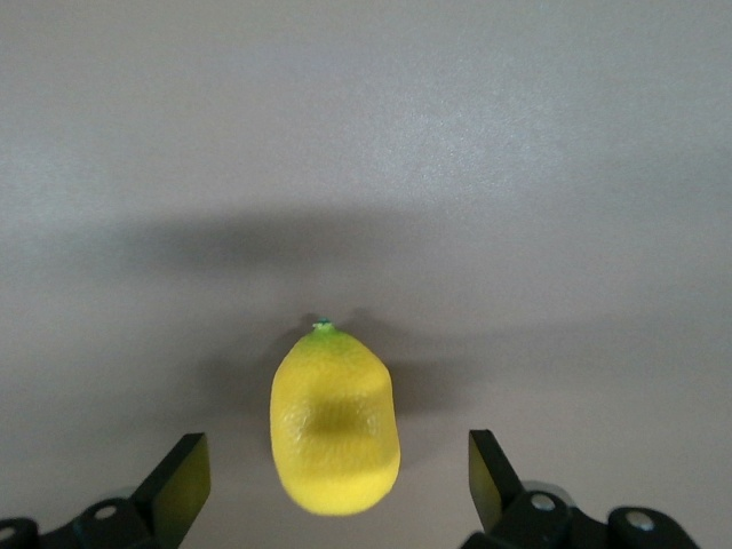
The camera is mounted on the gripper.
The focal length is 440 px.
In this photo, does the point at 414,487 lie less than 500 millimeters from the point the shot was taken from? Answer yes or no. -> Yes
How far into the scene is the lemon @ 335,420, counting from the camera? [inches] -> Roughly 7.3 inches
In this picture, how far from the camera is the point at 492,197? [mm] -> Roughly 215 millimeters
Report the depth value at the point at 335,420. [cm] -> Roughly 18.4 centimeters
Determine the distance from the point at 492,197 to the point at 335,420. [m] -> Roughly 0.127 meters
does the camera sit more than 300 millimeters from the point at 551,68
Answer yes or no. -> No
